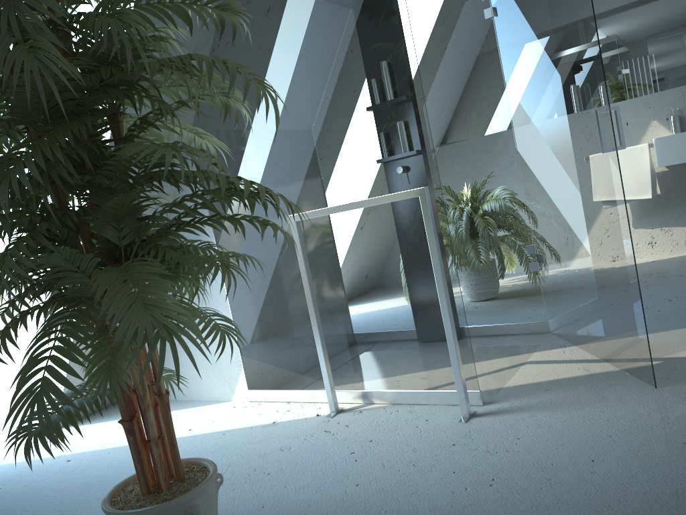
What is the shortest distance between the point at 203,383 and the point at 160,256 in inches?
75.9

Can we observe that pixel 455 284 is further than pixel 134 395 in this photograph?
Yes

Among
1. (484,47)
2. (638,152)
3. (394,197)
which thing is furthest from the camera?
(638,152)

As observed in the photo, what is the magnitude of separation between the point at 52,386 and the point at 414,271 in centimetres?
148

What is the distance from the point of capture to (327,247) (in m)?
2.54

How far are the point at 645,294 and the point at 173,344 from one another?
3215mm

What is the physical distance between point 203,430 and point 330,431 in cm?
67

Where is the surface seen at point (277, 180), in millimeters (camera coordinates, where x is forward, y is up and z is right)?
(2624, 342, -289)

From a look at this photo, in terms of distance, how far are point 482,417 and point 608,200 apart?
3.00 feet

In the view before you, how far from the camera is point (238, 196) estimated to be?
1.34m

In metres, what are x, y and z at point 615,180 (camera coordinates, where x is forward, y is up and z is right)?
(2.08, 0.27, 0.96)

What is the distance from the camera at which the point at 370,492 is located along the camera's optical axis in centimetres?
177

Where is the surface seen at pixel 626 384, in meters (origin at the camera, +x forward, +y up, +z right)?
(2.19, -0.47, 1.05)

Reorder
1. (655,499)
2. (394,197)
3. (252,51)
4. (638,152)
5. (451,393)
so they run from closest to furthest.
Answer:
(655,499) < (394,197) < (451,393) < (252,51) < (638,152)

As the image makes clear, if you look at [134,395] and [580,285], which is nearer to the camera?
[134,395]

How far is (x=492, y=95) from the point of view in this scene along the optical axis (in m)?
3.05

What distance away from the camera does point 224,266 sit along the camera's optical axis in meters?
1.26

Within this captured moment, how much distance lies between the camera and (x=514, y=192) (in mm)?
3076

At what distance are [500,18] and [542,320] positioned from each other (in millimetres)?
1536

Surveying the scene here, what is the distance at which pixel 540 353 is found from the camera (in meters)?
2.77

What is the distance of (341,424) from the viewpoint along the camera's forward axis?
2388mm

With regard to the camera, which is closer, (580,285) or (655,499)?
(655,499)

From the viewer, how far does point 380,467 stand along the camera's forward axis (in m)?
1.92
